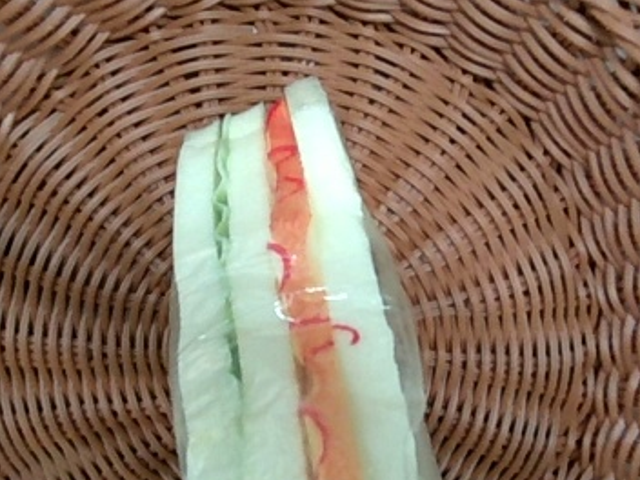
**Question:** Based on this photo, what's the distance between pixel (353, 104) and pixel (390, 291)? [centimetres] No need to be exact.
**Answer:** approximately 8 centimetres

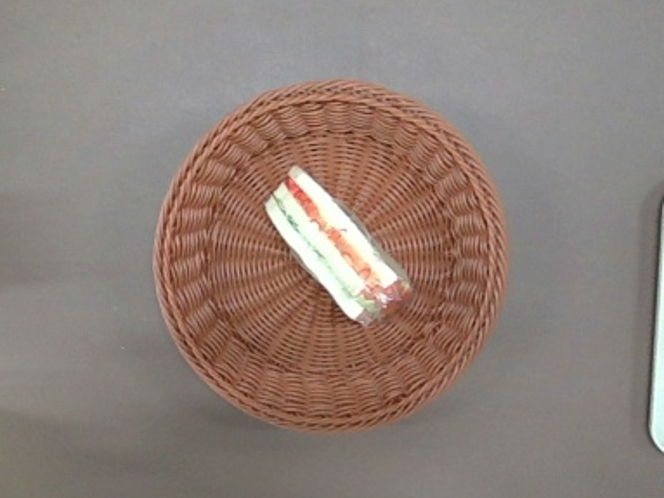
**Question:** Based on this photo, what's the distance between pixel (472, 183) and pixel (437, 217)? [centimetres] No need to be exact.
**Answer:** approximately 6 centimetres

